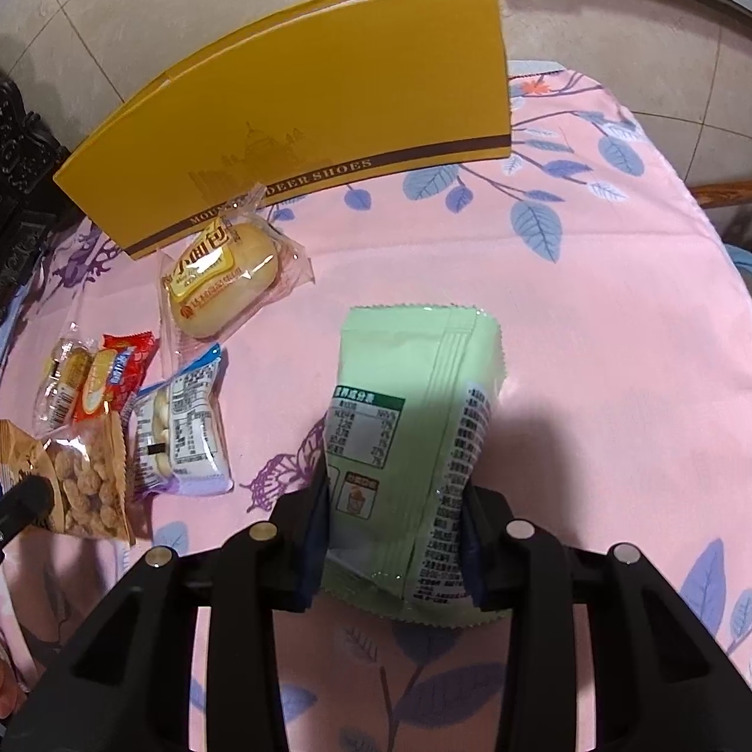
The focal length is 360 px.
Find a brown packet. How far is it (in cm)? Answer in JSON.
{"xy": [90, 457], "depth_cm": 12.8}
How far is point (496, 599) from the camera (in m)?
0.065
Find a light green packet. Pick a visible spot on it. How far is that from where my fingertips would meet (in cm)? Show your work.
Where the fingertips would meet: pixel (396, 471), depth ≈ 12.9 cm
Light green packet: pixel (421, 375), depth ≈ 10.8 cm
Ahead = object depth − fingertip depth = 10.8 − 12.9 = -2.1 cm
Right of the fingertips ≈ 0.7 cm
Down from the fingertips ≈ -3.5 cm
Straight-line distance = √(ahead² + right² + down²) = √((-2.1)² + 0.7² + (-3.5)²) = 4.1 cm
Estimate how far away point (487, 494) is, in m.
0.096
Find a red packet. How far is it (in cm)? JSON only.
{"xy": [119, 366], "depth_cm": 17.5}
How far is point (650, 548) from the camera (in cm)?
9.9
